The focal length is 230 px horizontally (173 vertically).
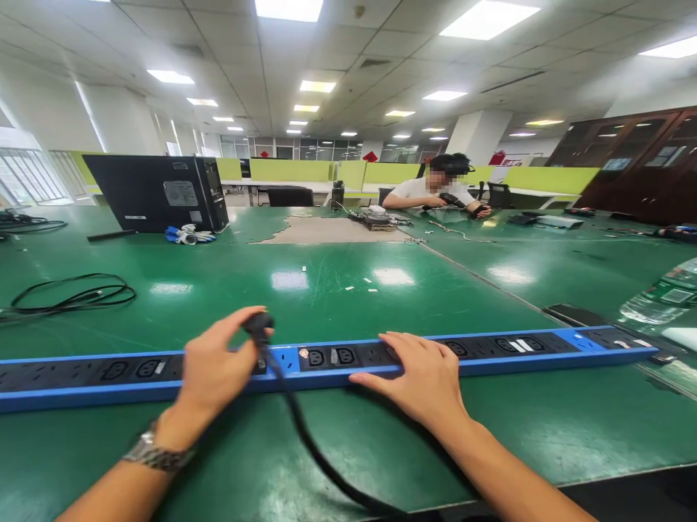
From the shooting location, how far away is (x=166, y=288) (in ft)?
1.55

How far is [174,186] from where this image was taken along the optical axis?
0.77 metres

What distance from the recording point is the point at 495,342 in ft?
1.31

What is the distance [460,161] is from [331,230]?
1166mm

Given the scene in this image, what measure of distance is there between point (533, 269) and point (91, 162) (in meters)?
1.56

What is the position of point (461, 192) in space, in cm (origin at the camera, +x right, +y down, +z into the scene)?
(73.6, -60.7, 172.3)

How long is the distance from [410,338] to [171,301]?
48.3 centimetres

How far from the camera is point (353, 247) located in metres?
0.87

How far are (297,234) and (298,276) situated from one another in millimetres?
428

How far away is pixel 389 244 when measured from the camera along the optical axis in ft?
3.11

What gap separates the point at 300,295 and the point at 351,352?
0.777 ft

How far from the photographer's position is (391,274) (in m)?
0.68

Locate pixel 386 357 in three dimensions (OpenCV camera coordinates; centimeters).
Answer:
(5.1, 18.0, 33.0)

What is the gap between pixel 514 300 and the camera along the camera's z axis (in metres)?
0.63

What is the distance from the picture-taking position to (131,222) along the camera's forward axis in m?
0.83

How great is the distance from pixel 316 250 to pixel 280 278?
0.26m

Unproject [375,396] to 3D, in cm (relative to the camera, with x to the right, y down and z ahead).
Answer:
(3.5, 23.9, 30.8)

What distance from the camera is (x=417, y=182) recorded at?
1834mm
